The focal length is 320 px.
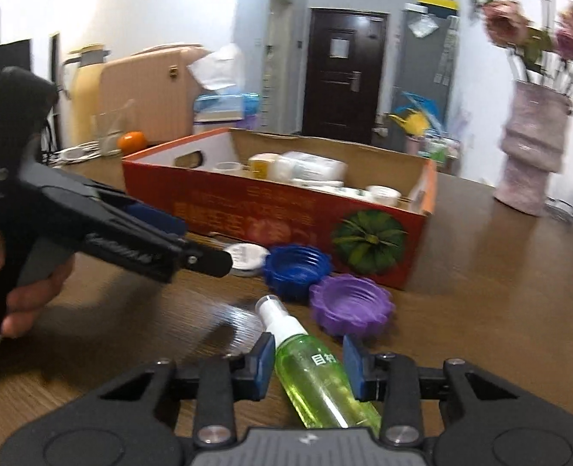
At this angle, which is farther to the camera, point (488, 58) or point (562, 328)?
point (488, 58)

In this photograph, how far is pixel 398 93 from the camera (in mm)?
2672

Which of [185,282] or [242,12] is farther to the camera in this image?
[242,12]

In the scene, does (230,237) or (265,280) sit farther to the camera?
(230,237)

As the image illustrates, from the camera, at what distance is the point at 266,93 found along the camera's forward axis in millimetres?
3716

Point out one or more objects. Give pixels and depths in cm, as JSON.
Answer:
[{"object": "box", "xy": [266, 217], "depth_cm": 27.3}, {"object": "green spray bottle", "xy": [322, 381], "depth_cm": 11.9}]

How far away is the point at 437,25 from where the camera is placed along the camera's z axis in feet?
7.373

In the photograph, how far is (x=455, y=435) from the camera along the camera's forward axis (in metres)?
0.047

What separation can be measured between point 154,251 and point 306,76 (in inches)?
194.17

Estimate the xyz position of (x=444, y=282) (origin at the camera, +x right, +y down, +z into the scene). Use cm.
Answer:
(14.3, 4.3, 26.3)

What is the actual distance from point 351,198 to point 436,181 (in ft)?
1.347

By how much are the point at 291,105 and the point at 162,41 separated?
2256 mm

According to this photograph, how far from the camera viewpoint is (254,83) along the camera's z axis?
319.6 cm

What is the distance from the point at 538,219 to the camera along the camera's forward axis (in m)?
0.446

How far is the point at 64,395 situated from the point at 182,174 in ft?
0.711

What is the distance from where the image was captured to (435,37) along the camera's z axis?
230.8 centimetres

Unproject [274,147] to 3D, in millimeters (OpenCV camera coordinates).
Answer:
(-20, -133, 488)

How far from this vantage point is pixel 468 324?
21.2 centimetres
